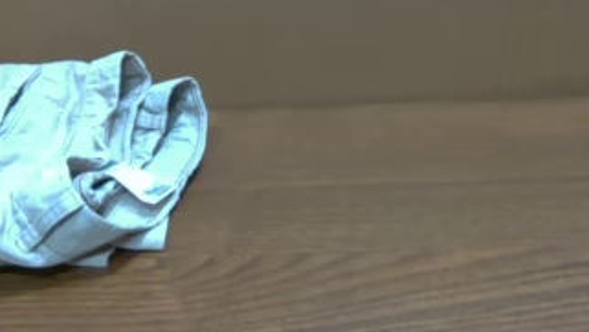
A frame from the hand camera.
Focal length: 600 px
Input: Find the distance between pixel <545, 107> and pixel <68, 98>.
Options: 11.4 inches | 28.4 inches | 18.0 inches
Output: 18.0 inches
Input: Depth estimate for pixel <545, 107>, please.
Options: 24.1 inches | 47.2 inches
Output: 24.1 inches
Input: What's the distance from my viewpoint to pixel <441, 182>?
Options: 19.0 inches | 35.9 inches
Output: 19.0 inches
